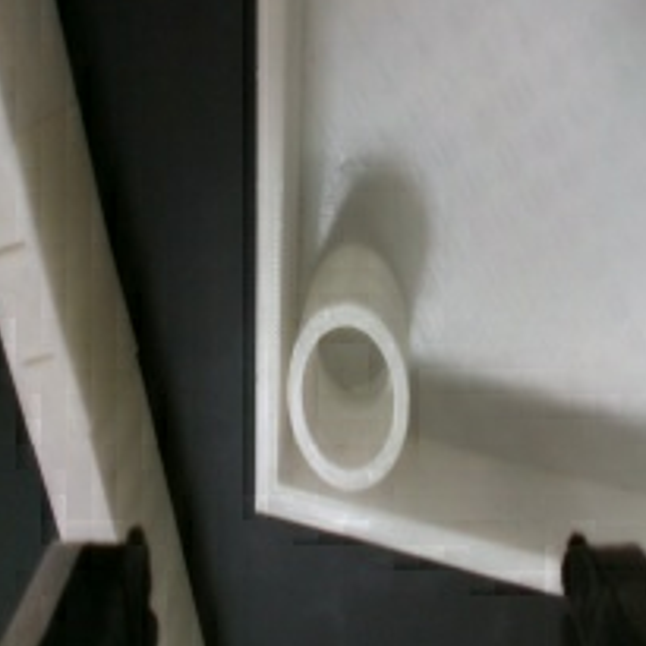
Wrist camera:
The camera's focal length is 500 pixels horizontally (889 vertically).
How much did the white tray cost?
I can't tell what the tray cost from a photo.
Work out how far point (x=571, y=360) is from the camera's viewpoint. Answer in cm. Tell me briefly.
Point (x=571, y=360) is at a depth of 14.7 centimetres.
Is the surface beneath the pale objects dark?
Yes, the surface beneath them is dark, nearly black.
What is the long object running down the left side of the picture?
It is a long, pale, straight-edged bar or beam with a few small notches or marks on it.
